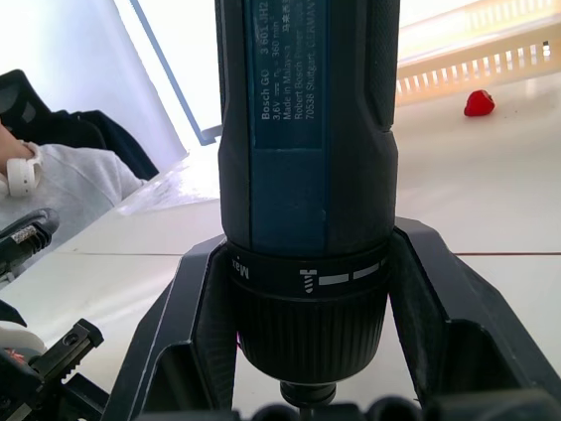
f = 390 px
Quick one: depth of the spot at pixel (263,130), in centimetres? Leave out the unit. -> 7
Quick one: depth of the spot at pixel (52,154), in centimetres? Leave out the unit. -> 89
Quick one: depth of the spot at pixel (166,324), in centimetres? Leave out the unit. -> 6
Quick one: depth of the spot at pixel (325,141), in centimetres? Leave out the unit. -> 7
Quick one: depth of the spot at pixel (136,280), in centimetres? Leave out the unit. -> 39
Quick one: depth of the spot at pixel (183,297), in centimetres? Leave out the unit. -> 7
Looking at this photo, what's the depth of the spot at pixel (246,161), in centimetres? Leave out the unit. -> 7
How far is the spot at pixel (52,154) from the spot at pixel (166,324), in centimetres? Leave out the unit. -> 98
